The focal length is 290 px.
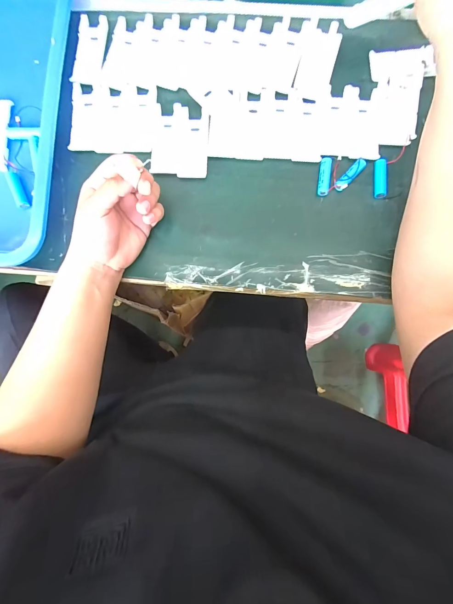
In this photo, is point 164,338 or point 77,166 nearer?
point 77,166

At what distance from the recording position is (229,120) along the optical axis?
0.41 metres

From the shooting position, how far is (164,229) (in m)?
0.39

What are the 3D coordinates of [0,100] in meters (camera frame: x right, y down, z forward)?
(-0.315, -0.280, 0.400)

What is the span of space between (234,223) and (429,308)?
0.25 m

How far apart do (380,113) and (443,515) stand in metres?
0.46

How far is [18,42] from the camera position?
0.42m

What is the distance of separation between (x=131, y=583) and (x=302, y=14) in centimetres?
64.7

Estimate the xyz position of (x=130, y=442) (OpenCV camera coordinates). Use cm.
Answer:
(-10.7, 15.6, 31.9)

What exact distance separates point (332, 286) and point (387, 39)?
1.197 feet

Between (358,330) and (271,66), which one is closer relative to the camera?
(271,66)

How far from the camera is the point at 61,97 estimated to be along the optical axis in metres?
0.39

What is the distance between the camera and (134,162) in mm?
306

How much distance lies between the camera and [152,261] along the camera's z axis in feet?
1.26

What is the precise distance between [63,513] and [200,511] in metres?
0.10

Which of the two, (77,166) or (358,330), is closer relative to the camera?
(77,166)

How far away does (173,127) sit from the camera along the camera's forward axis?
409mm

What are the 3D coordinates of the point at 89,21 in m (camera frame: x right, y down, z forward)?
(-0.202, -0.413, 0.423)

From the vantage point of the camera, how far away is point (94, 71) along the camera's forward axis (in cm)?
41.9

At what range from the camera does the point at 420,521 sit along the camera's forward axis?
0.19m

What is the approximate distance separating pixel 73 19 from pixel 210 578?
0.66 metres
